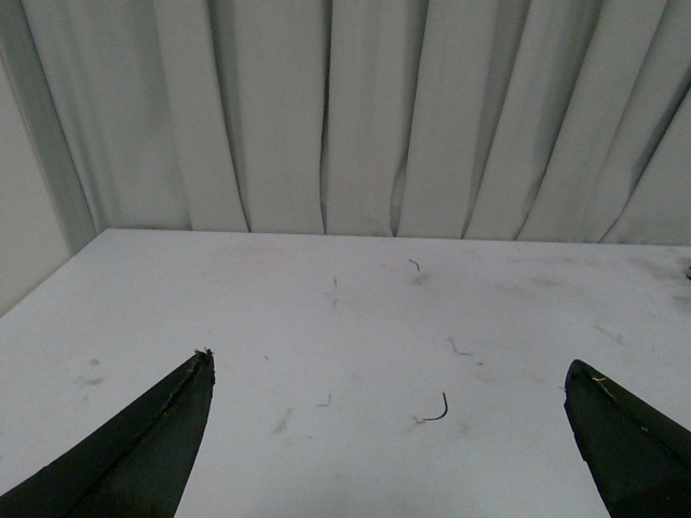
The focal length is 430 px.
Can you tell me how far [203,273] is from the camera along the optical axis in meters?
0.61

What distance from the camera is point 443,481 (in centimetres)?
35.0

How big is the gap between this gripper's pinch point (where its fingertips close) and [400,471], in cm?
29.7

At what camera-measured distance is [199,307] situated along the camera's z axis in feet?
1.79

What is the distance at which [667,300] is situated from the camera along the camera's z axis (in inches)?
22.73

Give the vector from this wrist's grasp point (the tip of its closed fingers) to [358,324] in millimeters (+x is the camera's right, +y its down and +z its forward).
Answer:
(7, 50, 420)

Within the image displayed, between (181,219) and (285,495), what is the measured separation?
0.50 metres

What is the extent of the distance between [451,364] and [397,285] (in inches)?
6.11

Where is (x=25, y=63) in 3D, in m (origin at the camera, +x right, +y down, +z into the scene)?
(-0.399, -0.252, 0.532)

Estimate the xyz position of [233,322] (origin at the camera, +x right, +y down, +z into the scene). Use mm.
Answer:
(-136, 69, 521)

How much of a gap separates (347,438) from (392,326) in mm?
169

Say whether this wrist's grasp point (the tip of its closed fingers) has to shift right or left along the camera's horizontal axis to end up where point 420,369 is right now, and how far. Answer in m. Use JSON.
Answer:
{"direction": "right", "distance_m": 0.071}

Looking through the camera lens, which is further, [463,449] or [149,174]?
[149,174]

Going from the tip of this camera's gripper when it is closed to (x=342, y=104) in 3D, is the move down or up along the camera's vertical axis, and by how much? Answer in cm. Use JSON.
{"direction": "up", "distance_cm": 23.4}

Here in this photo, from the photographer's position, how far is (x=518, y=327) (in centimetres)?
52.2

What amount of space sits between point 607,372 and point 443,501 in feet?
0.82

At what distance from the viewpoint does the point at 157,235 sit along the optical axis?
699 mm

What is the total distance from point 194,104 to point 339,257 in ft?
0.95

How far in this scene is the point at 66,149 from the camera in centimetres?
61.7

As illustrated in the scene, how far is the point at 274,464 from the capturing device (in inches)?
14.11

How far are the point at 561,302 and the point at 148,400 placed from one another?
585 mm

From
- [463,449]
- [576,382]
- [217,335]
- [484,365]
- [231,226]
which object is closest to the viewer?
[576,382]

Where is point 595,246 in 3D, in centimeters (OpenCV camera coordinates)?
(41.0, -3.1, 70.3)

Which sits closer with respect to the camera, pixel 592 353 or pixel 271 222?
pixel 592 353

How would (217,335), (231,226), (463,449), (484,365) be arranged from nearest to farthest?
(463,449)
(484,365)
(217,335)
(231,226)

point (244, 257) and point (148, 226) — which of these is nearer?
point (244, 257)

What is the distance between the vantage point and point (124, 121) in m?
0.60
